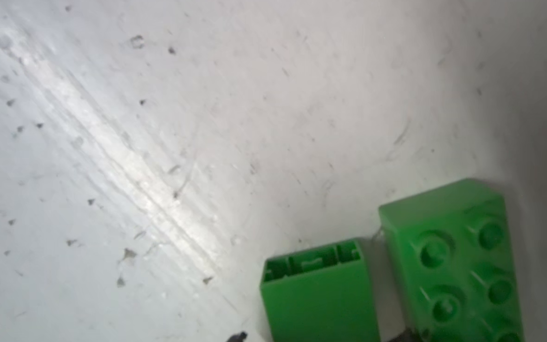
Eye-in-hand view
Depth of the scuffed white table at [122, 91] from the viewer?
Answer:
Around 99 millimeters
Depth to the longer studded green brick at [459, 284], please.
Answer:
Around 82 millimeters
I'd like to know the distance between the scuffed white table at [122, 91] and point [203, 46].
Answer:
Around 26 millimeters
What's the camera's distance to the smaller green brick at [317, 308]?
Answer:
Around 92 millimeters
